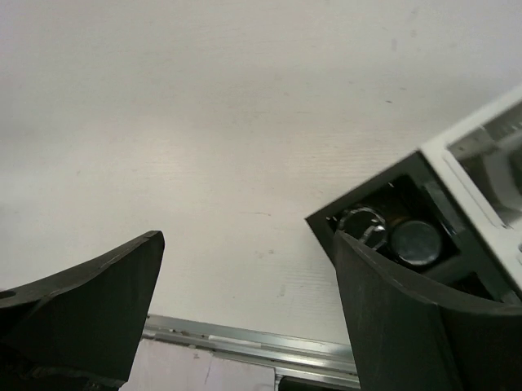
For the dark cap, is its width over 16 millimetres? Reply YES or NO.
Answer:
YES.
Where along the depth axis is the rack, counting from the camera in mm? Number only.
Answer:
250
